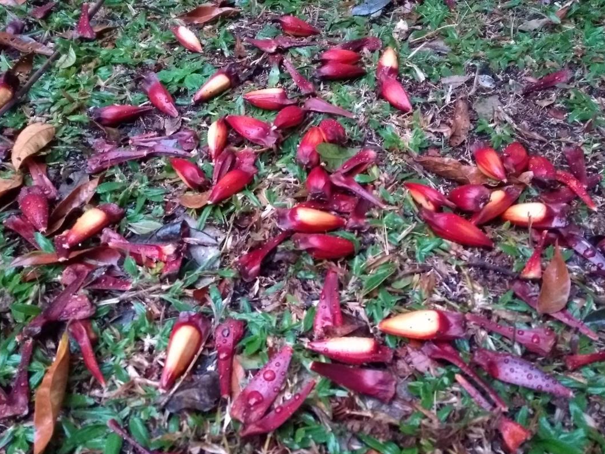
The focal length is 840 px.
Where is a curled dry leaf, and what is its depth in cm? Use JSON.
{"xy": [554, 285], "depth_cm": 54.3}
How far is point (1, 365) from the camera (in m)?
0.537
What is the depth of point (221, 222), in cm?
59.8
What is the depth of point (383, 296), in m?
0.551
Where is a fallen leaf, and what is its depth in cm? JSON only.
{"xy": [49, 398], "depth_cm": 50.9}
